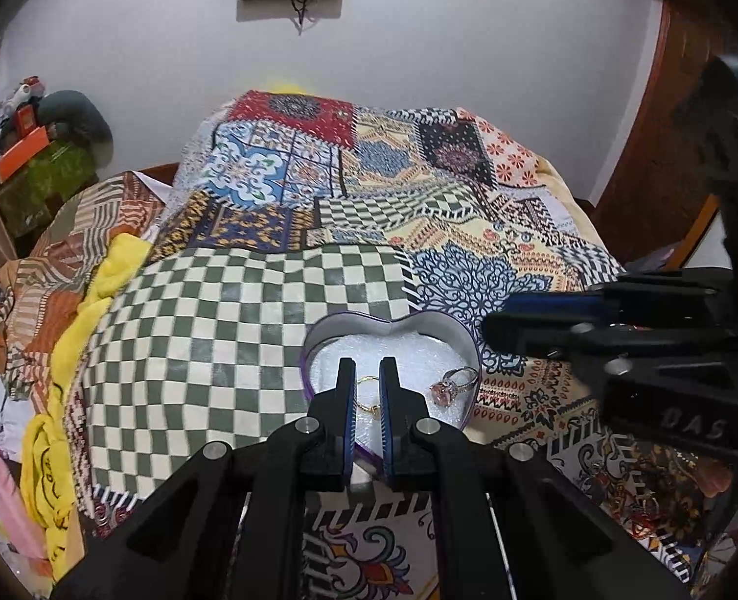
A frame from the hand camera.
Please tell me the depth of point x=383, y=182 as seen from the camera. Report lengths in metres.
0.442 metres
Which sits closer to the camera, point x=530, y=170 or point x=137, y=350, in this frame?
point x=137, y=350
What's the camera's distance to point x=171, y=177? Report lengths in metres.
0.614 metres
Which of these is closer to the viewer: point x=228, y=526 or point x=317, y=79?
point x=228, y=526
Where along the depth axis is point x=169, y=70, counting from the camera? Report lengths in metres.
0.759 metres
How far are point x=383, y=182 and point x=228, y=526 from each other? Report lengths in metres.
0.460 metres
